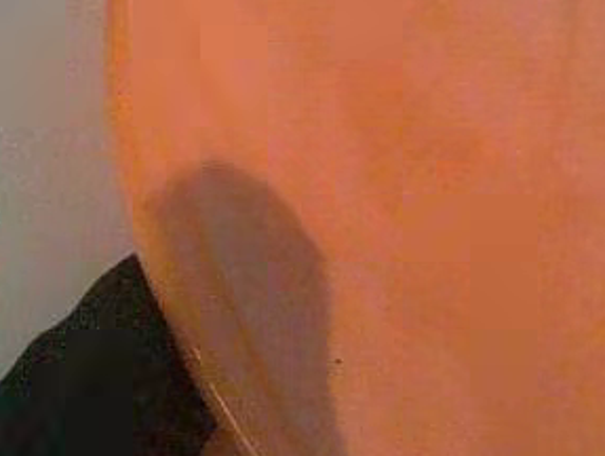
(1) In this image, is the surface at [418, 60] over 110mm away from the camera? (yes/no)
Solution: Yes
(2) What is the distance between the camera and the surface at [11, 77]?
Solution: 114mm
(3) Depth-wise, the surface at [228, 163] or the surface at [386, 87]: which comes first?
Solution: The surface at [228, 163]
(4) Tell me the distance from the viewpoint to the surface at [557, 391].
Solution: 124mm
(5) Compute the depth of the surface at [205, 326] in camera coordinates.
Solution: 88mm
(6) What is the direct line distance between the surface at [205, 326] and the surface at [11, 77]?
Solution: 48mm
